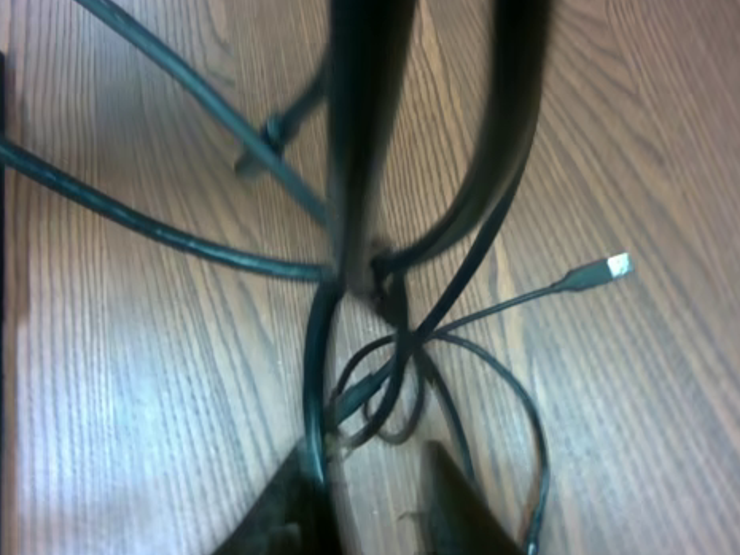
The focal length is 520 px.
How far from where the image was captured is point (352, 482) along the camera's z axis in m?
0.320

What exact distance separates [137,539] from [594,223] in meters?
0.360

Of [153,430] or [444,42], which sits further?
[444,42]

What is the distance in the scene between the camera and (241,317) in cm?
36.0

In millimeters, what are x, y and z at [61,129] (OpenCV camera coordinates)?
(-255, -123, 430)

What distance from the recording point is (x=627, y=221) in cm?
33.2

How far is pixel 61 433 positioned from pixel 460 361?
10.97 inches

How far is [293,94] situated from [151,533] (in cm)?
32.4

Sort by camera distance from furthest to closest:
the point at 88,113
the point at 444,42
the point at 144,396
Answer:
the point at 88,113 → the point at 444,42 → the point at 144,396

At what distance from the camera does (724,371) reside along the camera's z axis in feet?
0.984

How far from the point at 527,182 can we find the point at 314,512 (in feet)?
1.052

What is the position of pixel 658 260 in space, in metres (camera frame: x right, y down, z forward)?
(0.183, -0.011, 0.323)

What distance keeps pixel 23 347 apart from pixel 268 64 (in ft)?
0.928

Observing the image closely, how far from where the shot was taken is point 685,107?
345 mm

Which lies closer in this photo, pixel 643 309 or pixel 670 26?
pixel 643 309

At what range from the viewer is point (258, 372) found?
348 millimetres

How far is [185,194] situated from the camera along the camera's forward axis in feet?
1.289

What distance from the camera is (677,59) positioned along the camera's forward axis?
35.5cm

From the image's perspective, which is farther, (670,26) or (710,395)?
(670,26)

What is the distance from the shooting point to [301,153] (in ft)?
1.267

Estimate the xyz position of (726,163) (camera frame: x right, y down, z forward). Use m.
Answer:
(0.235, -0.075, 0.331)

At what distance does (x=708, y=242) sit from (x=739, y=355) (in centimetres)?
7.2

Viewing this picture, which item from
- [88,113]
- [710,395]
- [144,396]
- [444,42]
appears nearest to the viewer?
[710,395]
